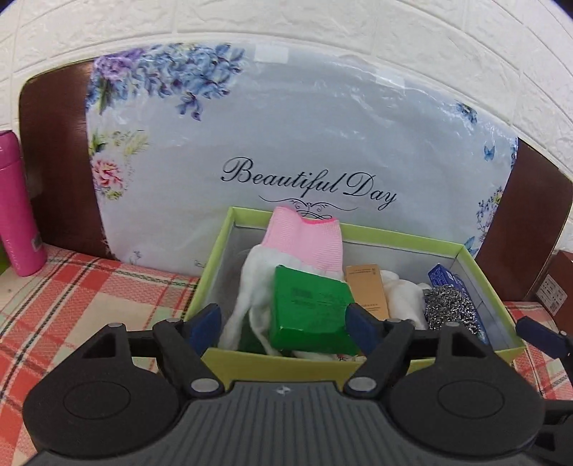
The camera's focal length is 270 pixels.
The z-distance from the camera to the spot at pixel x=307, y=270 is 21.6 cm.
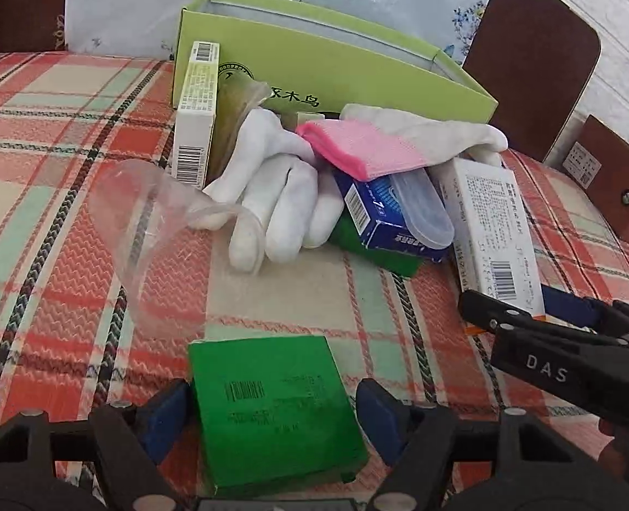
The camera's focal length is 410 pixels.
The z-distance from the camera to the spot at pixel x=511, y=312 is 19.0 cm.
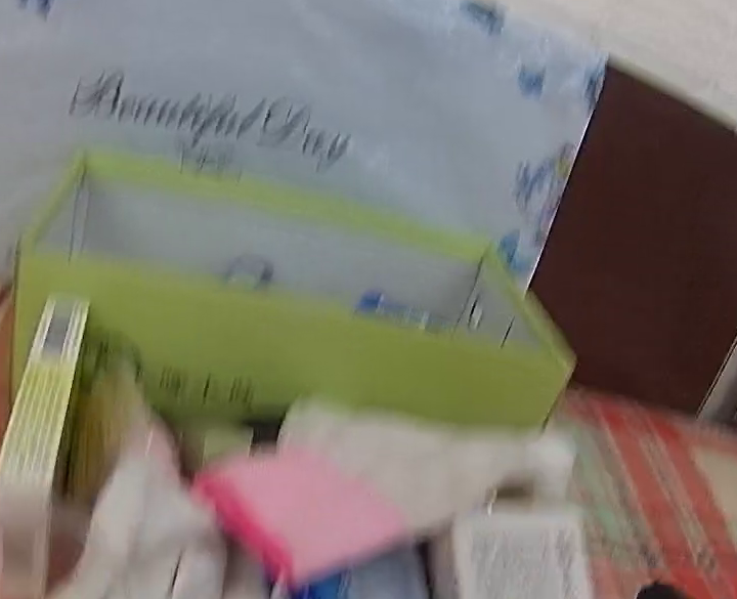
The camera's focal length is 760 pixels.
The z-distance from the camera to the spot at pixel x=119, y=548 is 22.9 cm.
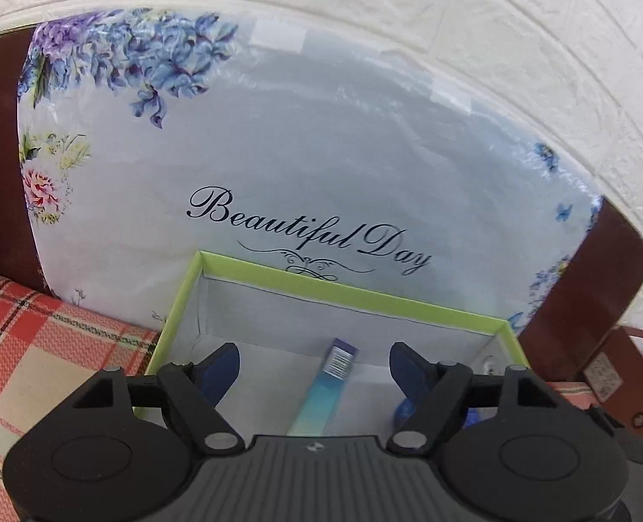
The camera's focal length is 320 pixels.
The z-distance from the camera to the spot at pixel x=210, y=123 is 16.7 cm.
